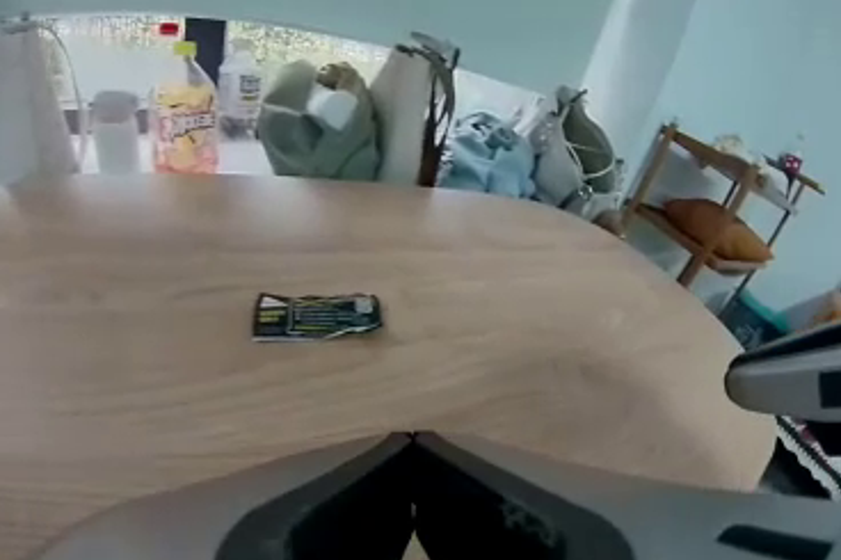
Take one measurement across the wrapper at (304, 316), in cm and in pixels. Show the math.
Real size ≈ 8.8 cm
Edges: (252, 316), (382, 316)
Apparent size = 382 - 252 = 130 px
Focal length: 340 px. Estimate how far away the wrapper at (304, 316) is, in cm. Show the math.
Distance = focal length × real size / apparent size = 340 × 8.8 / 130 = 23.0 cm
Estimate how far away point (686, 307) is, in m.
0.418
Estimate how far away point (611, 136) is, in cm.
79.0
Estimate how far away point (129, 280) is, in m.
0.210
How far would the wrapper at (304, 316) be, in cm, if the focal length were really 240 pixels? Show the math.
Distance = focal length × real size / apparent size = 240 × 8.8 / 130 = 16.2 cm
